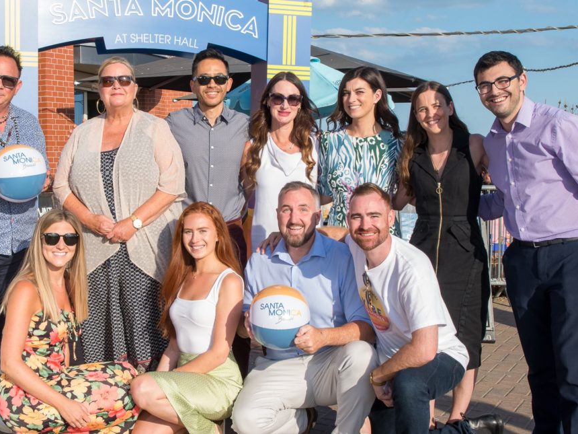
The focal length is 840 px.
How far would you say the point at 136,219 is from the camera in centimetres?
424

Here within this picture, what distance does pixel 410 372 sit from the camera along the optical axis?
3.73 metres

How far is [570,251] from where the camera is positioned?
13.2 feet

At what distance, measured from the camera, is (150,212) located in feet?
14.0

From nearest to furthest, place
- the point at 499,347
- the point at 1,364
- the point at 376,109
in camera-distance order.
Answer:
the point at 1,364 → the point at 376,109 → the point at 499,347

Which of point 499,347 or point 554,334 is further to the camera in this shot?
point 499,347

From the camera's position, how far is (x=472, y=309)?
436 cm

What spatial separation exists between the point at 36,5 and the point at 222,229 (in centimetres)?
497

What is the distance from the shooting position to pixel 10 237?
14.4 feet

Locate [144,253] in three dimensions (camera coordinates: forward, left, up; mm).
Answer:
(4321, 749, -188)

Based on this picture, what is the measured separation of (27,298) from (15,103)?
4.64 m

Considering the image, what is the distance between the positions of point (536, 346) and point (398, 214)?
1.14m

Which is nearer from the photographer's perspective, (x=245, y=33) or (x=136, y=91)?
(x=136, y=91)

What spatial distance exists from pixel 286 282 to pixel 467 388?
1.15 meters

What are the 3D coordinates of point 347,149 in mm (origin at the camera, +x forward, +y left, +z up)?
(4530, -307, 359)

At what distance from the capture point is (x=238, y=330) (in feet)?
13.9

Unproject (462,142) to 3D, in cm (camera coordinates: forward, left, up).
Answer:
(435, -86, 37)

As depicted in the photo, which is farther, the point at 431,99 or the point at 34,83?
the point at 34,83

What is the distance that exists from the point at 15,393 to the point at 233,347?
1.28 meters

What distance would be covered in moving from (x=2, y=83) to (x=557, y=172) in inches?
110

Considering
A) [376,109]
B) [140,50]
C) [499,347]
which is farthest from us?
[140,50]

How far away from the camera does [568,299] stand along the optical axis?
3973 mm

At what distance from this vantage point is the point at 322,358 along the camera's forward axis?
409 cm
